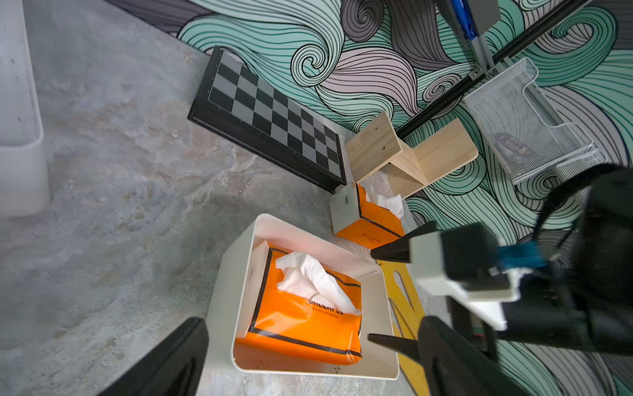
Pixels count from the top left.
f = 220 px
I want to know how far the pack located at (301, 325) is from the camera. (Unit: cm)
23 cm.
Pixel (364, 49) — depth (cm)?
Maybe 56 cm.
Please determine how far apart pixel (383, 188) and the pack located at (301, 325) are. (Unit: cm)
~55 cm
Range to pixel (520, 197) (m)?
Pixel (520, 197) sits about 0.62 m away.
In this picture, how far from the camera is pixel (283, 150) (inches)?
Approximately 16 in.
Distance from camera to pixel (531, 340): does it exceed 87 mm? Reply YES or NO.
YES
